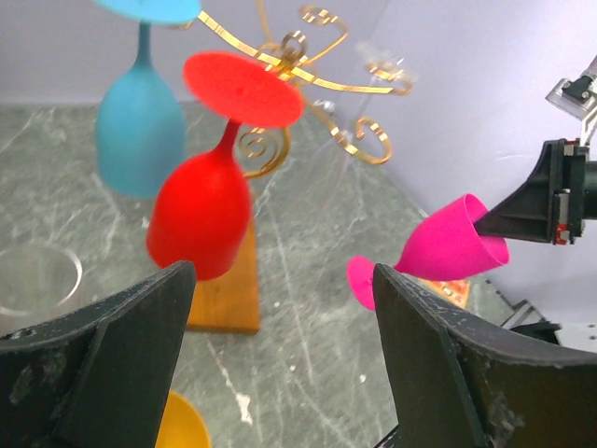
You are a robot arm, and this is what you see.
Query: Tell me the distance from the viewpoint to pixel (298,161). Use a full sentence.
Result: The depth of pixel (298,161) is 31 in.
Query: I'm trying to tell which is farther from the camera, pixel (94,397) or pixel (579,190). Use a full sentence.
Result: Comparing how far pixel (94,397) and pixel (579,190) are from the camera, the farther is pixel (579,190).
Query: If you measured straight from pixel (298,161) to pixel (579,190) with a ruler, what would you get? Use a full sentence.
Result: From pixel (298,161) to pixel (579,190) it is 22 in.
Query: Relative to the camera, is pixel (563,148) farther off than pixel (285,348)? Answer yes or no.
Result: No
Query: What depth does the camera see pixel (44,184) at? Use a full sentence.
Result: The photo places pixel (44,184) at a depth of 20 in.
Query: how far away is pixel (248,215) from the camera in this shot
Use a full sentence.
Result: Seen from the camera, pixel (248,215) lies at a depth of 12 in.
